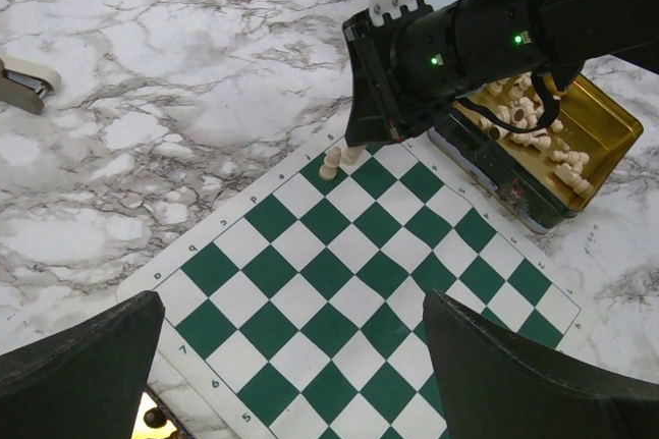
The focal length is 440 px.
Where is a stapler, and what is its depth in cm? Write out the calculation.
Position in the image: (15, 80)
Edge pixels: (4, 101), (21, 59)
Size in the image = √((21 - 4)² + (101 - 59)²) = 45 px
True size ≈ 4.2 cm
Distance = focal length × true size / size in the image = 440 × 4.2 / 45 = 41.1 cm
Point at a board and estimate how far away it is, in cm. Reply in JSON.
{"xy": [291, 282], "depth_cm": 39.4}
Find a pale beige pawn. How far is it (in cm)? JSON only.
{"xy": [331, 165], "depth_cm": 42.3}
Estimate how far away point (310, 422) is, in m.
0.353
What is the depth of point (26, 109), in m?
0.409
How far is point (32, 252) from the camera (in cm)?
36.5
